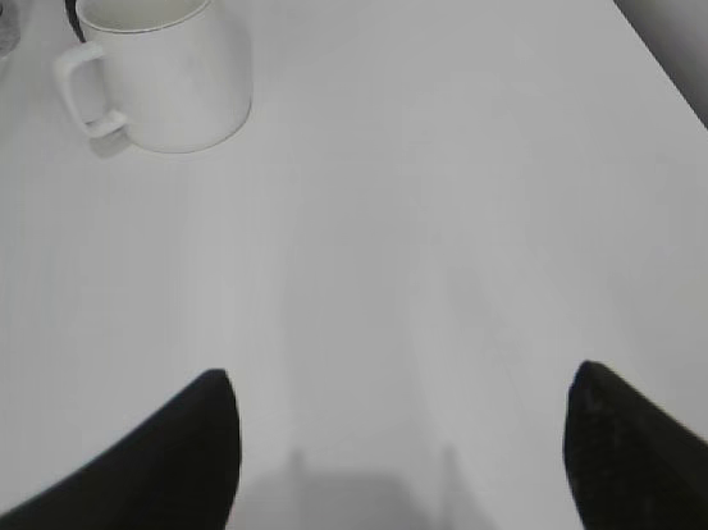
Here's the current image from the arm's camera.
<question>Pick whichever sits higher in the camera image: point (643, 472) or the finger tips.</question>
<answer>the finger tips</answer>
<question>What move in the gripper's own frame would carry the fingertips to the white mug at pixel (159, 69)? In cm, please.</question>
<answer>13.4 to the left; 3.5 up; 28.1 forward</answer>
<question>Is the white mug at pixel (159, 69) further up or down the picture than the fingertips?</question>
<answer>up</answer>
